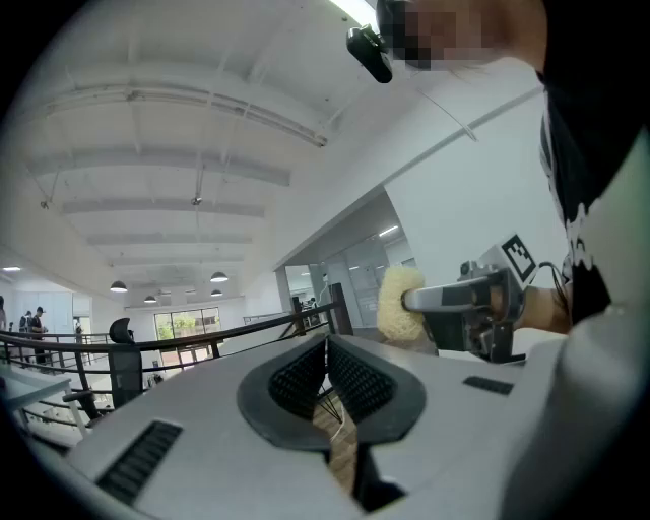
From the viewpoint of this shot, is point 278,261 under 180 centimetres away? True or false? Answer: False
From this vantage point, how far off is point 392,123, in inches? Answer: 55.2 inches
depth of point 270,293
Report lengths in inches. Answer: 186.3 inches
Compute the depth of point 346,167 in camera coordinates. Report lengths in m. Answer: 1.988 metres
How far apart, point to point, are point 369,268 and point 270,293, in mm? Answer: 3131 millimetres
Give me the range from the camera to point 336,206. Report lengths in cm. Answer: 217.3 centimetres
